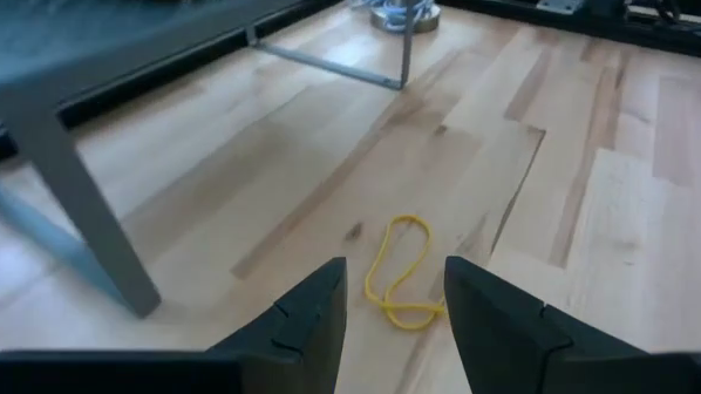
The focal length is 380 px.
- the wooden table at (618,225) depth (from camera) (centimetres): 25.5
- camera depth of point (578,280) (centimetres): 22.0
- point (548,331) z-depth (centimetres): 6.3
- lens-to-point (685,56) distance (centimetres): 46.1
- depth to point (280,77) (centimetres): 41.6
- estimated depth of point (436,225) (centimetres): 25.3
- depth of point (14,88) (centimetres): 12.4
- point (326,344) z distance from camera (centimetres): 7.5
